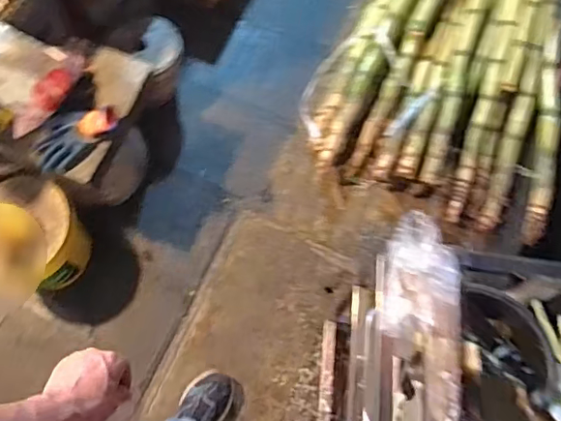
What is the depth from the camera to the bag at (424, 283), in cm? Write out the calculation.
Edge pixels: (421, 211), (410, 340)
Actual size across the line of sight ≈ 18.2 cm
Size in pixels = √((421 - 410)² + (340 - 211)²) = 129 px
Focal length ≈ 550 px
Depth = focal length · actual size / size in pixels = 550 · 18.2 / 129 = 77.6 cm
